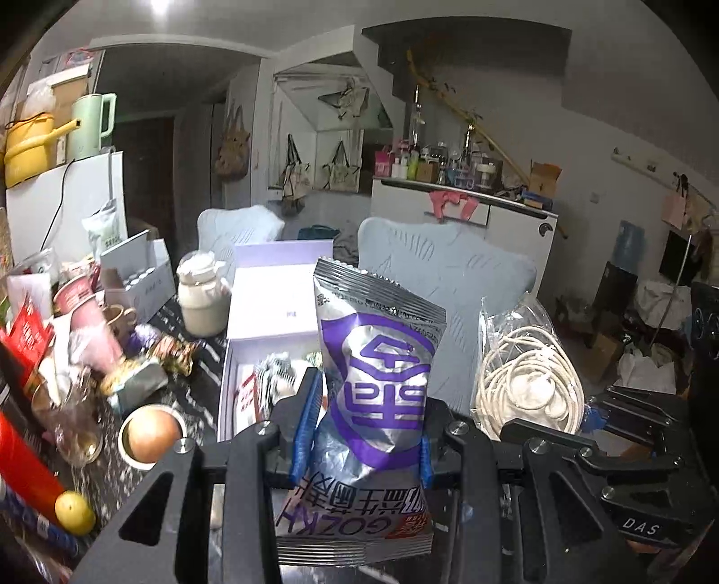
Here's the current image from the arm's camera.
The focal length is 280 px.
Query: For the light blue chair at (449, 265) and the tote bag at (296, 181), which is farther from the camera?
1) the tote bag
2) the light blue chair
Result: 1
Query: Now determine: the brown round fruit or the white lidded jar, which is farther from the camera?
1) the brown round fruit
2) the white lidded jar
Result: 2
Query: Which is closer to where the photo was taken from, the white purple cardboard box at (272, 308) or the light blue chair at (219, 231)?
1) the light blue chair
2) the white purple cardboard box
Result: 2
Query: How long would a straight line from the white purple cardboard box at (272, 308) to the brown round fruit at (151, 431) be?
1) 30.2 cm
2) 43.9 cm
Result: 1
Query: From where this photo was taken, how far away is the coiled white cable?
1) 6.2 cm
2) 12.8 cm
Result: 2
